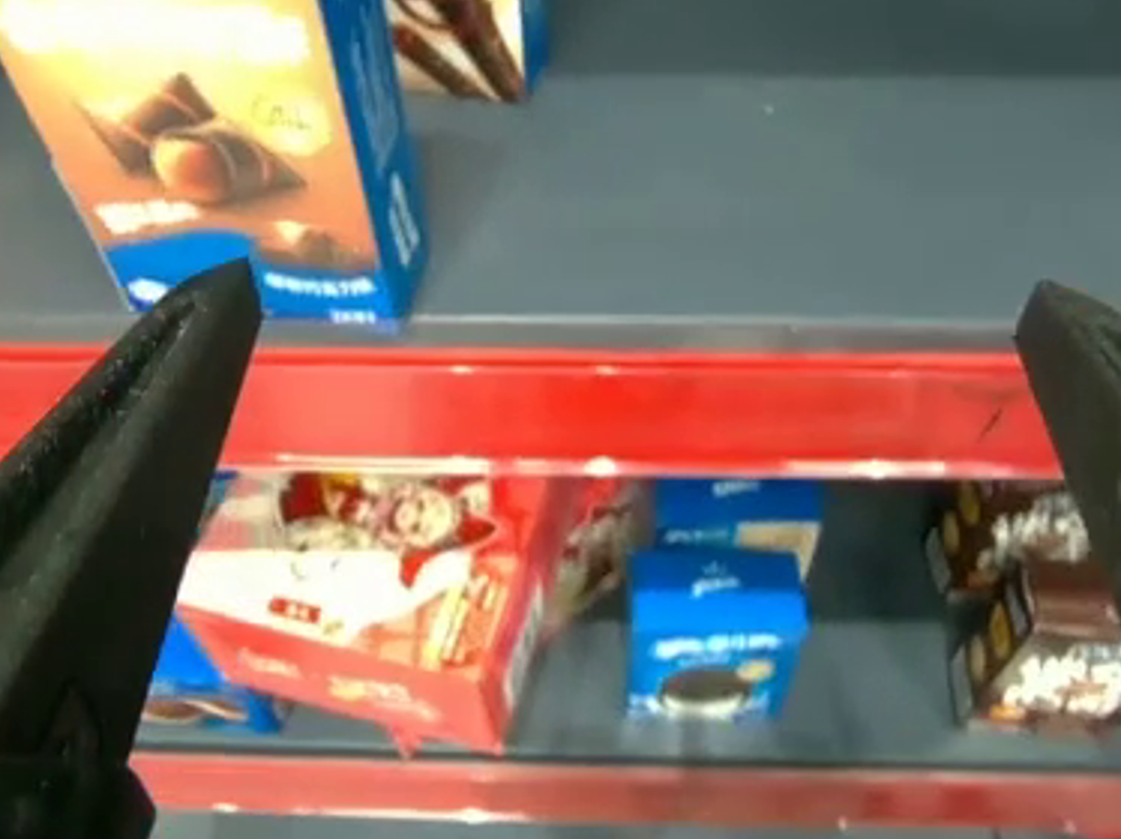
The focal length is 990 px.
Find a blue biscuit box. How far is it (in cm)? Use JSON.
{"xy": [717, 630], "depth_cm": 54.5}
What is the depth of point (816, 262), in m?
0.323
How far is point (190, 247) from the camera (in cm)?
28.1
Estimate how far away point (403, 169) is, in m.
0.291
